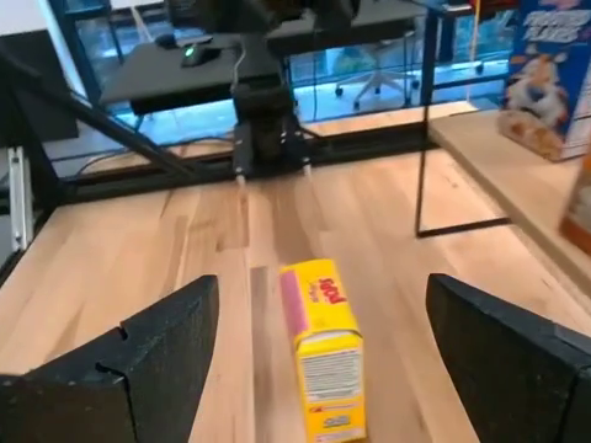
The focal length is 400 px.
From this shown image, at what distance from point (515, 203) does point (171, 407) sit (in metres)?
0.268

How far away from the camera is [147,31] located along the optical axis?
2.982m

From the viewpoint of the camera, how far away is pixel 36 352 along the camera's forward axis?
401 mm

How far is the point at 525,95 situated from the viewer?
0.317 m

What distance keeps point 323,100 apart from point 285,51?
234.9cm

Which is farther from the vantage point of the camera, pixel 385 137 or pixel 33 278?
pixel 385 137

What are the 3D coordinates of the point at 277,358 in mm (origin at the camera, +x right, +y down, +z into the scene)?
(-16, 126, 366)

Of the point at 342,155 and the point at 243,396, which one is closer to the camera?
the point at 243,396

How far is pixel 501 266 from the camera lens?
43.0cm

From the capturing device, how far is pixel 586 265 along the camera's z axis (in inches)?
8.65

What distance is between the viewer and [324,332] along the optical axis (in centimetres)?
22.8

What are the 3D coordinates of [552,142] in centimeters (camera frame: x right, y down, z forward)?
(19.5, -6.0, 30.3)

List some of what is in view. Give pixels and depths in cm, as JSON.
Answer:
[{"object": "yellow box", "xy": [321, 345], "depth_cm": 22.7}]

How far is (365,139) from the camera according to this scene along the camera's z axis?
27.18 inches

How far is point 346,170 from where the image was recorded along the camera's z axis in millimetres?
638

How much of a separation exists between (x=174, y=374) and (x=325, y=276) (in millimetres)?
196

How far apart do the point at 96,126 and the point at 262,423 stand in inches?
19.24

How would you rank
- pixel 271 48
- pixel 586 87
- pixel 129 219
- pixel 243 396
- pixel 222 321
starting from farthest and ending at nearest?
pixel 271 48 > pixel 129 219 > pixel 222 321 > pixel 243 396 > pixel 586 87
